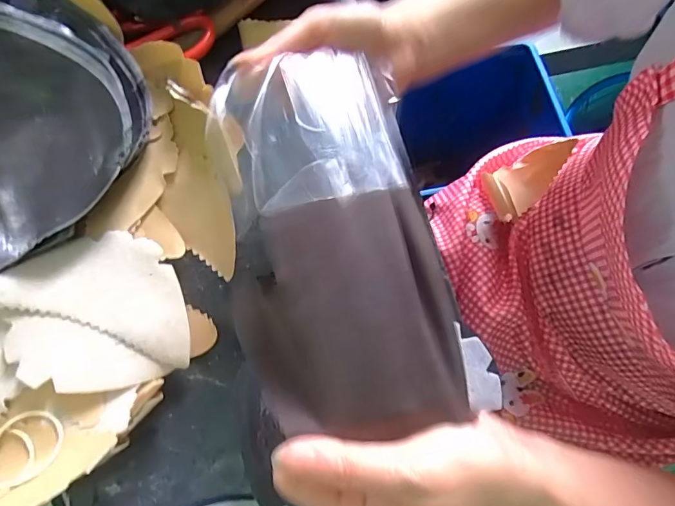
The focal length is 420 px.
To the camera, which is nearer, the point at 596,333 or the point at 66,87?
the point at 66,87

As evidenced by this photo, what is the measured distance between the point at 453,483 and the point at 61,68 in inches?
14.52

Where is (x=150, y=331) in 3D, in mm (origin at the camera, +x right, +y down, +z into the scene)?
(-132, 55, 299)

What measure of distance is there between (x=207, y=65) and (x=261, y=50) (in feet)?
0.552

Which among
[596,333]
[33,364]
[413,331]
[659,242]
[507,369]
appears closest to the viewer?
[413,331]

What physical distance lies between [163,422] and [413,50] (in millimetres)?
315

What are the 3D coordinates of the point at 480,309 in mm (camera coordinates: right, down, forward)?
(129, 51, 382)

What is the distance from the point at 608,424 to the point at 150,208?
0.452 meters

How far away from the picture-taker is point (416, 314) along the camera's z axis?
206 millimetres

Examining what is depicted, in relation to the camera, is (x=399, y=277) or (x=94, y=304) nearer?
(x=399, y=277)

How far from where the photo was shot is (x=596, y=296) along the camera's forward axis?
34.5 cm

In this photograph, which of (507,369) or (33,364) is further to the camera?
(507,369)

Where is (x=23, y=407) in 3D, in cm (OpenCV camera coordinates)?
(-21.3, 10.4, 28.7)

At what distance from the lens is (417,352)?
0.201m

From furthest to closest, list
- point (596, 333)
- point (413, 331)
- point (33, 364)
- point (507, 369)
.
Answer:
point (507, 369) → point (596, 333) → point (33, 364) → point (413, 331)

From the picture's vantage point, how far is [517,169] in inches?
17.49

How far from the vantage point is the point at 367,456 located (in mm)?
190

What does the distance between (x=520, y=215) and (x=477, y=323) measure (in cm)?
11.7

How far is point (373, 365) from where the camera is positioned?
201 mm

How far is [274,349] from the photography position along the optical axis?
0.227 m

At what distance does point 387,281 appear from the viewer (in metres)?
0.209

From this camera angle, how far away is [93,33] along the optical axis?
33.3 centimetres

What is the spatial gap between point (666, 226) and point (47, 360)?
0.392 m
